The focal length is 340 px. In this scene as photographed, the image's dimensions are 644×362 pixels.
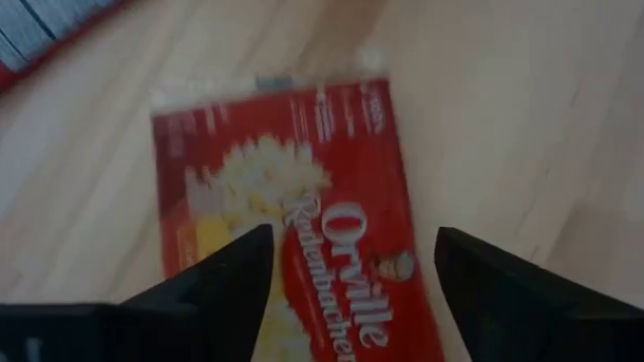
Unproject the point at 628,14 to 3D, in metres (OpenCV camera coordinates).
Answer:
(0.147, -0.080, 0.161)

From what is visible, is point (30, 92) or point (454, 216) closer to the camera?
point (454, 216)

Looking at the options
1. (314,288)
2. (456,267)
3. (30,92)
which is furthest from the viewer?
(30,92)

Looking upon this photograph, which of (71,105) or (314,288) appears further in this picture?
(71,105)

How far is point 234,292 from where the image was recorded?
0.237 ft

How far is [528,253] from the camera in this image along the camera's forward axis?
14.1 centimetres

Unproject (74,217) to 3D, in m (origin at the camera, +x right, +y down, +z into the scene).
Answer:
(-0.115, 0.017, 0.159)

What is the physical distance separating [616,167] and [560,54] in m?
0.06

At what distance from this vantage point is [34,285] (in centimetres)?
15.3

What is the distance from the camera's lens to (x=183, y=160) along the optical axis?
14.7cm

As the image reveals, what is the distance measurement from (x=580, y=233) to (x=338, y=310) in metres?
0.11

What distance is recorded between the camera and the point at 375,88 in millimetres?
147

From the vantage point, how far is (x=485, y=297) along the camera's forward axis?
3.09 inches

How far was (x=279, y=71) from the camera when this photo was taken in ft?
0.55

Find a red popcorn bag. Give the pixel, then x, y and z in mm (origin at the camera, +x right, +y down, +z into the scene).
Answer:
(306, 191), at (-6, 4, 140)

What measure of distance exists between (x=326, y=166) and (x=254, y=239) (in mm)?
57

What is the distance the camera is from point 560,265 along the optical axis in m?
0.14

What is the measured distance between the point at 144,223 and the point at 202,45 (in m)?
0.09
